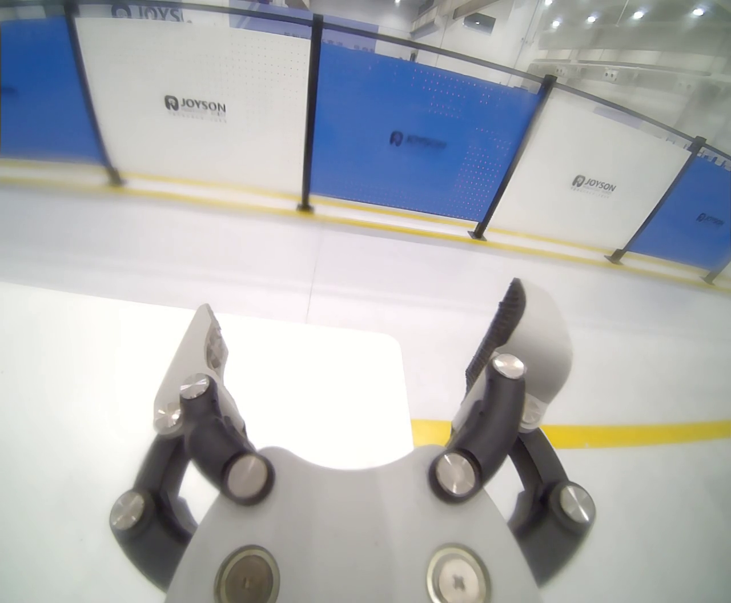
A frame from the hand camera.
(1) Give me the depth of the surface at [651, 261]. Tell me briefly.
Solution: 2.51 m from the camera.
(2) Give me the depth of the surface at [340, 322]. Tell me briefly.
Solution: 1.34 m from the camera.
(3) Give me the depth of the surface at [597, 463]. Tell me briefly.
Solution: 1.03 m from the camera.
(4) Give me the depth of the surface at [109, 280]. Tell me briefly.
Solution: 1.30 m from the camera.
